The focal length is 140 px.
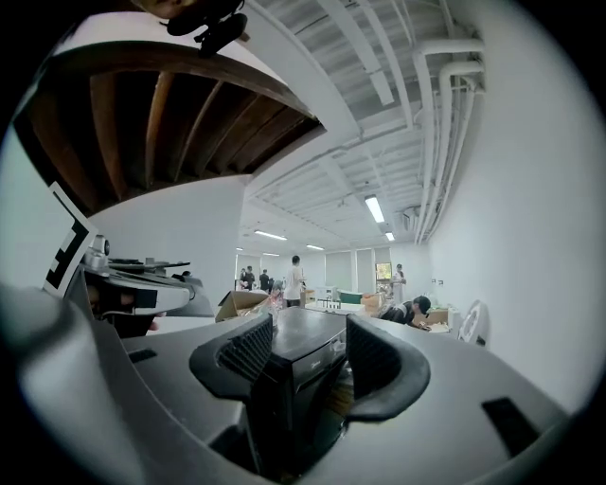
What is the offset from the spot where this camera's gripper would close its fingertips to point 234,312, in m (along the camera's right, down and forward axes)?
(-0.616, 0.544, 1.007)

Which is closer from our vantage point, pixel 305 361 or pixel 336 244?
pixel 305 361

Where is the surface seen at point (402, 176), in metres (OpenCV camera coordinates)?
(1.681, -1.165, 2.063)

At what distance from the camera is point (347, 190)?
2310 mm

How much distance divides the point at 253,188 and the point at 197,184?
0.902 m

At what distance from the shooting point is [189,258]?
136.2 centimetres

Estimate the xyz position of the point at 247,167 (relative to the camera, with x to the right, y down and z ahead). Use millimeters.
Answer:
(-866, -1153, 1913)

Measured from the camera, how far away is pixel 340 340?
1.919ft

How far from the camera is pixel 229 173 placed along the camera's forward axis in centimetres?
168.1

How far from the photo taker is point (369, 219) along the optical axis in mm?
3469

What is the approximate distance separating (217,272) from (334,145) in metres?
2.039

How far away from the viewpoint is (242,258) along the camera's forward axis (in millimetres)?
4925

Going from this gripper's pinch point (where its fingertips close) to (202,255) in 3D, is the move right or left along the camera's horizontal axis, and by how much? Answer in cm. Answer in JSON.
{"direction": "left", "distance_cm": 122.1}

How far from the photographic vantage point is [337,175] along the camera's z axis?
6.447 feet

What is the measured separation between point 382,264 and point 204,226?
5394mm

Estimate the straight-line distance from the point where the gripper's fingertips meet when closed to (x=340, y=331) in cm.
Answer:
68.5

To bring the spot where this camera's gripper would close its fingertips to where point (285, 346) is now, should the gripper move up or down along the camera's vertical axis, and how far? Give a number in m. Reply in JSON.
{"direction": "down", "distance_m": 0.346}

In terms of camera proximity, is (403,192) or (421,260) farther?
(421,260)

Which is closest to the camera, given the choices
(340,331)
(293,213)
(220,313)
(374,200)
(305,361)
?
(305,361)

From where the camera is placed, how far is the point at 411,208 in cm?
303.2

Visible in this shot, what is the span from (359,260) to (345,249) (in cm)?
69.7

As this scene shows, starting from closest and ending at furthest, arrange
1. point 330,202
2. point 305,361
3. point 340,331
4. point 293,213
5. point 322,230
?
point 305,361
point 340,331
point 330,202
point 293,213
point 322,230

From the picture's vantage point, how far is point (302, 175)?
225.1cm

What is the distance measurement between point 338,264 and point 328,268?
1.453 ft

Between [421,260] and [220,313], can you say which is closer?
[220,313]

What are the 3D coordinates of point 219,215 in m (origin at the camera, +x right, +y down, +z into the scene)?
(-1.126, -0.374, 1.691)

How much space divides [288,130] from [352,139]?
0.667 metres
